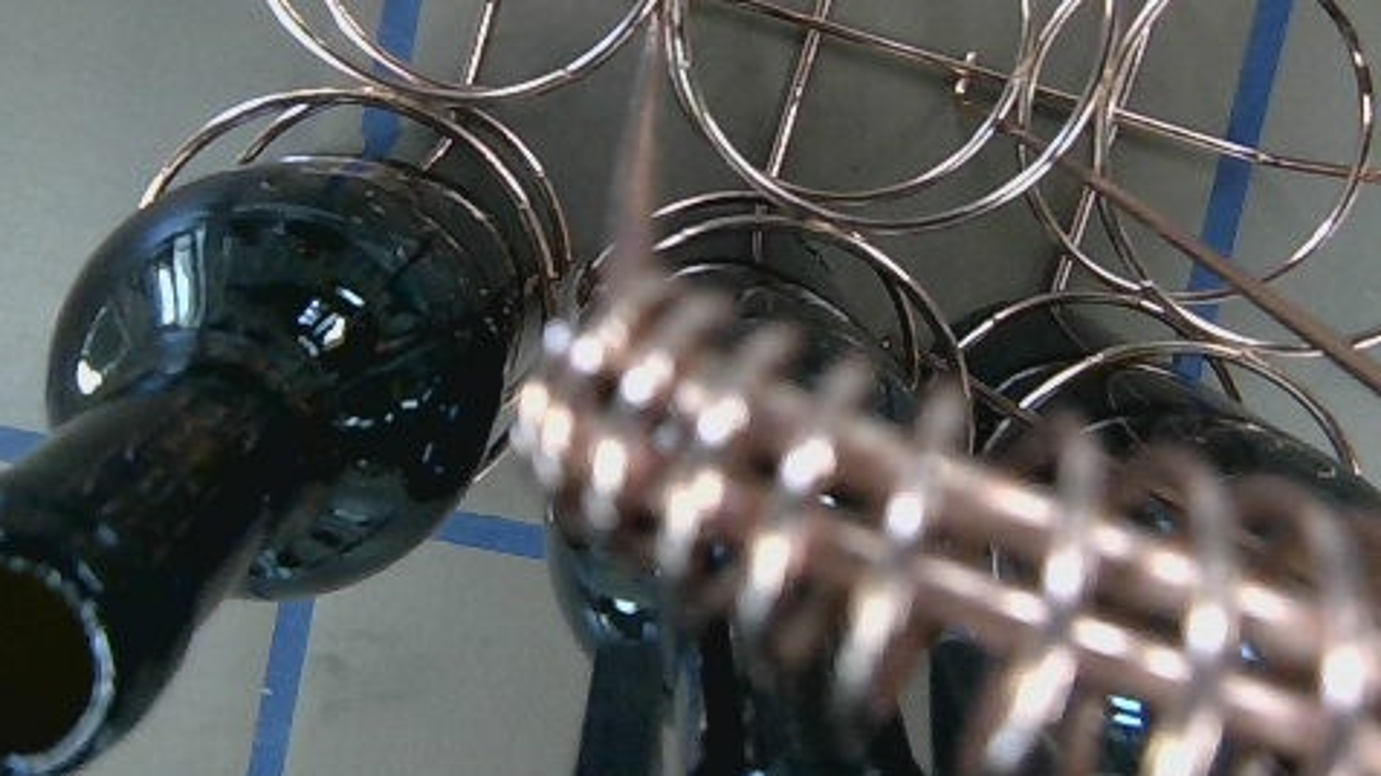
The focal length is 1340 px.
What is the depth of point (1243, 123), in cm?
37.8
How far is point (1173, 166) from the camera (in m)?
0.38
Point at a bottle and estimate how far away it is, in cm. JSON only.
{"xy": [285, 348], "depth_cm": 19.2}
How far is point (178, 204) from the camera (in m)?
0.23
